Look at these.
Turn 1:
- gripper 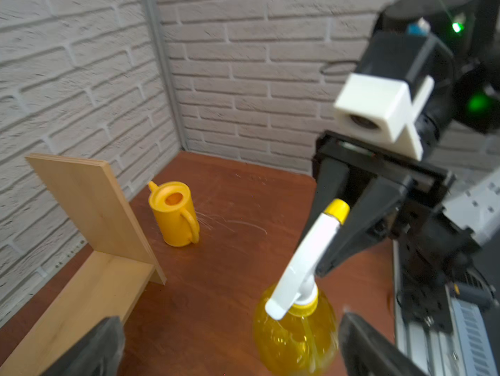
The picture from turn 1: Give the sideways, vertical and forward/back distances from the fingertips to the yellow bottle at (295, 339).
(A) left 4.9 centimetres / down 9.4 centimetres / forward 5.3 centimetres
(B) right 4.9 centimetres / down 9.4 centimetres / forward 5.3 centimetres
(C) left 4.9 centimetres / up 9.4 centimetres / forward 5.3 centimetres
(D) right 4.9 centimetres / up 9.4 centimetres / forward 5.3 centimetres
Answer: B
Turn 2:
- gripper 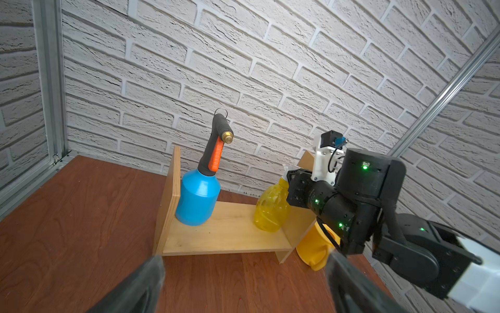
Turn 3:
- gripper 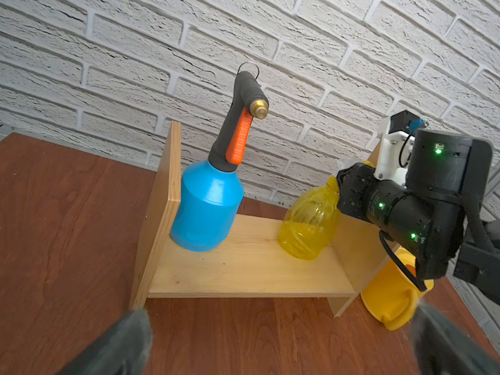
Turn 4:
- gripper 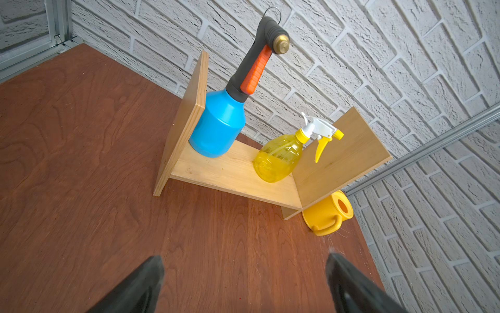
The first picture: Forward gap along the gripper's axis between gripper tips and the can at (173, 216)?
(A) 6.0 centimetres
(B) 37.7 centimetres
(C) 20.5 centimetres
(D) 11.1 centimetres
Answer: B
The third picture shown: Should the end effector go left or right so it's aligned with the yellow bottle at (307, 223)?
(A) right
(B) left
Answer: A
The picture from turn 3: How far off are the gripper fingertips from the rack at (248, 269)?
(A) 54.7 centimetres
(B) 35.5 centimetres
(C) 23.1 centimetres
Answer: B
